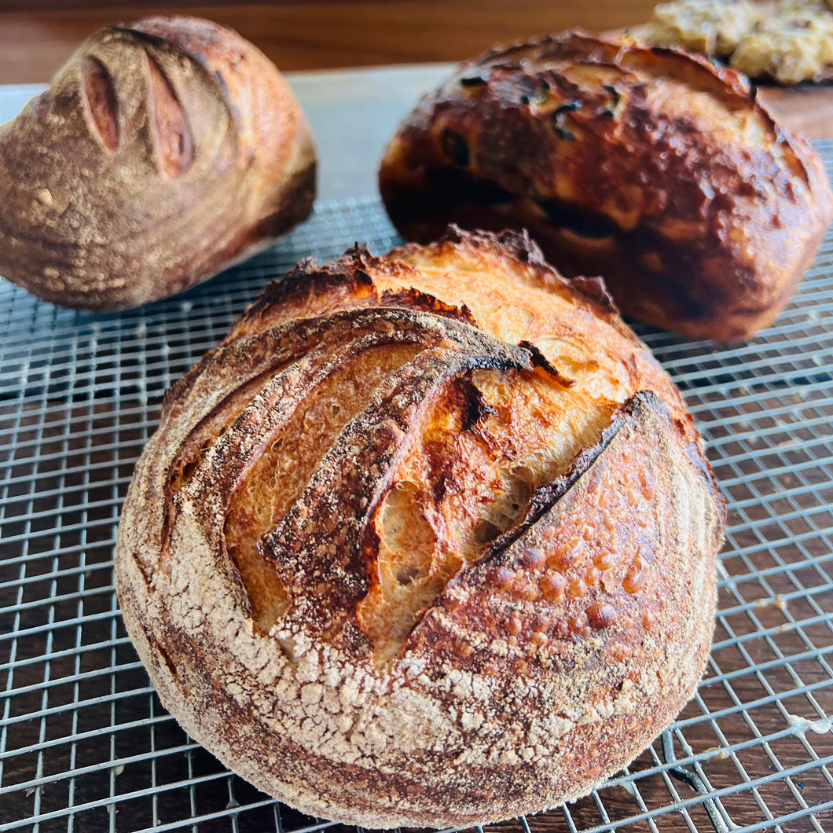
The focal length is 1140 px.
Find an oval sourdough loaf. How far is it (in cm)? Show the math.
Position in the image: (424, 539)
Opposite edges: (149, 668), (686, 414)
Span in pixels = sqrt((686 - 149)^2 + (668 - 414)^2) = 594 px
True span ≈ 20.3 cm
Depth = focal length * true span / span in pixels = 1140 * 20.3 / 594 = 39.0 cm
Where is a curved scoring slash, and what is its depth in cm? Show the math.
Position in the image: (167, 125)
Opposite edges: (149, 55), (179, 176)
Span in pixels = sqrt((179 - 149)^2 + (176 - 55)^2) = 125 px
True span ≈ 6.1 cm
Depth = focal length * true span / span in pixels = 1140 * 6.1 / 125 = 55.6 cm
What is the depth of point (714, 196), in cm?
55.0
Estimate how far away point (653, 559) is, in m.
0.397
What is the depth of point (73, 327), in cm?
60.9
